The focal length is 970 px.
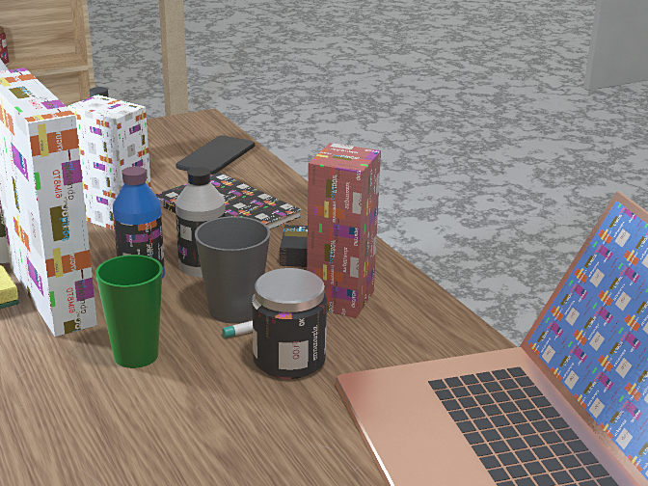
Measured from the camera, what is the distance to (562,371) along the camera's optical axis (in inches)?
41.94

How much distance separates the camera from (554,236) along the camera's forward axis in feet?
9.33

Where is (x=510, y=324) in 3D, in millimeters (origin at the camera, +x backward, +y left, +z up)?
(-2409, -460, -201)

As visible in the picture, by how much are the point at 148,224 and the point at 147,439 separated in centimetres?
33.4

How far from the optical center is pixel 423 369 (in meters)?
1.09

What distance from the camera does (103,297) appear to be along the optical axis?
1.06 m

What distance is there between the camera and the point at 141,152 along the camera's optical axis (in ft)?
4.53

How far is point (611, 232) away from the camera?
1065 millimetres

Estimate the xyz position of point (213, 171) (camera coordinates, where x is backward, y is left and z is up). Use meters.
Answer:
(-1.594, 0.182, 0.118)

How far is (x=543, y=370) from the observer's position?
109.3cm

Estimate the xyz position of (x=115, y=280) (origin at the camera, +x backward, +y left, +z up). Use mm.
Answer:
(-1104, 239, -43)

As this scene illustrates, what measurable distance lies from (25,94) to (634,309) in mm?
712

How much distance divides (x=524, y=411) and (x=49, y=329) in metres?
0.57

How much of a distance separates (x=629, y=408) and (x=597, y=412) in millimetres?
42

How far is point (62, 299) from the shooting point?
1.14 metres

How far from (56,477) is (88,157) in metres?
0.57

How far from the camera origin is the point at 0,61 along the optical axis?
4.042ft

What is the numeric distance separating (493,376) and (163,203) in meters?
0.62
